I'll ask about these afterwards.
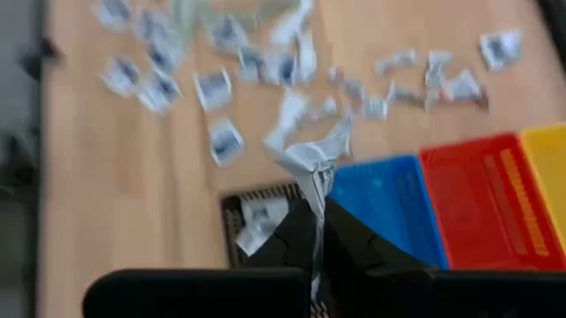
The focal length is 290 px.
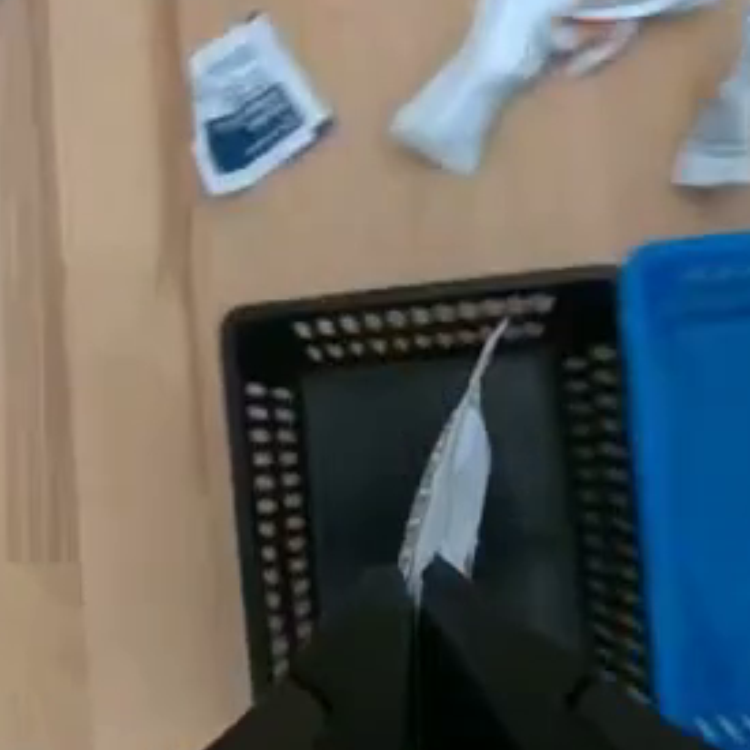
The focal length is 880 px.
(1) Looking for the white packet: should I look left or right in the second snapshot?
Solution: left
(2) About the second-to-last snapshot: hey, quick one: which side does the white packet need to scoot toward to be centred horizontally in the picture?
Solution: left
